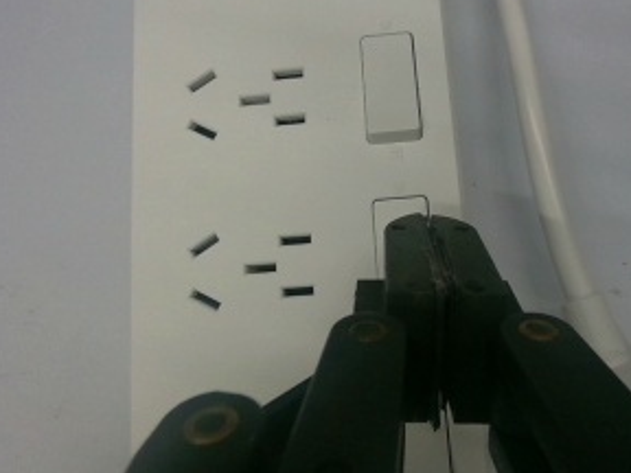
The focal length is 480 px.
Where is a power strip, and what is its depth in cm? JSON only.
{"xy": [294, 121], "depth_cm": 12.2}
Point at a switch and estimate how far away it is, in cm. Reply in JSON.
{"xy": [386, 49], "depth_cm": 12.3}
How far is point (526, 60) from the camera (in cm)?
12.7
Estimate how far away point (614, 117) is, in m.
0.14
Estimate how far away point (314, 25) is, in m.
0.13
